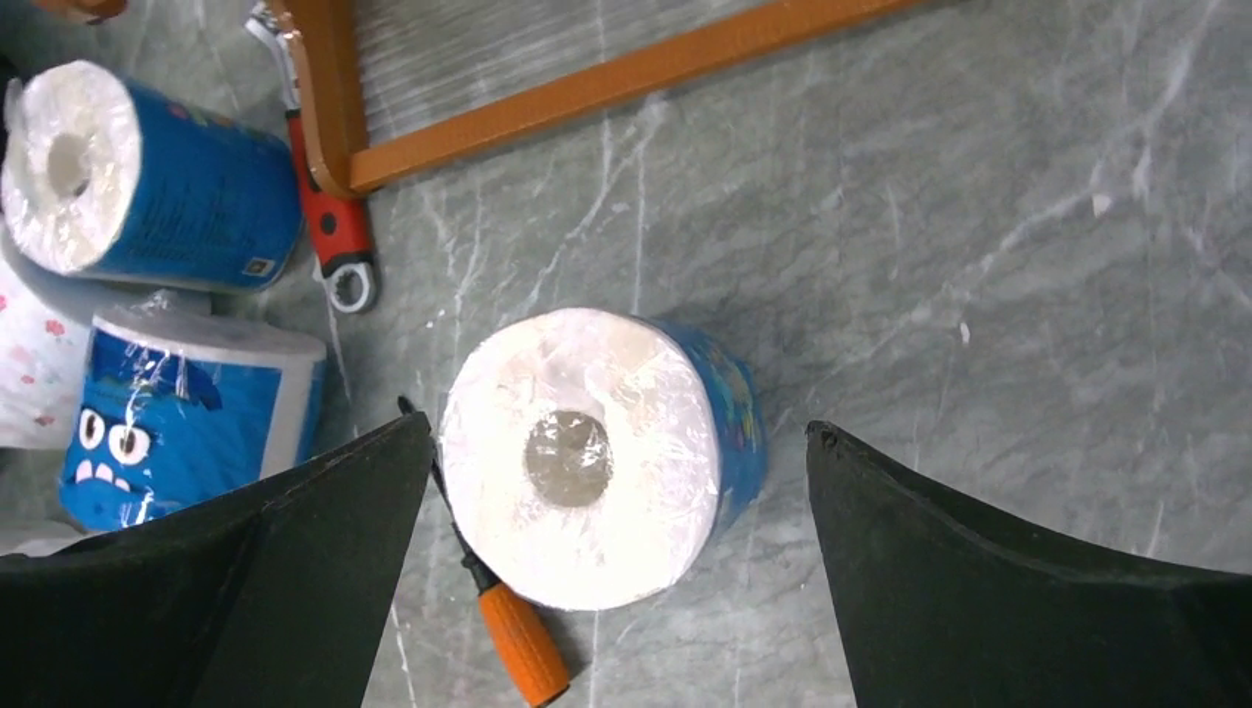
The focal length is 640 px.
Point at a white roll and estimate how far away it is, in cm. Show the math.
Position in the image: (588, 490)
Opposite edges: (569, 311), (601, 608)
Span in pixels = sqrt((601 - 569)^2 + (608 - 311)^2) = 299 px
True span: about 10.5 cm
Distance = focal length * true span / span in pixels = 640 * 10.5 / 299 = 22.5 cm
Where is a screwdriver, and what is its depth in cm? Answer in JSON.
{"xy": [527, 652], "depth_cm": 32.3}
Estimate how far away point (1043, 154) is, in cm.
27.1
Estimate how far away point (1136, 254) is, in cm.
26.0
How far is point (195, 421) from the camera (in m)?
0.309
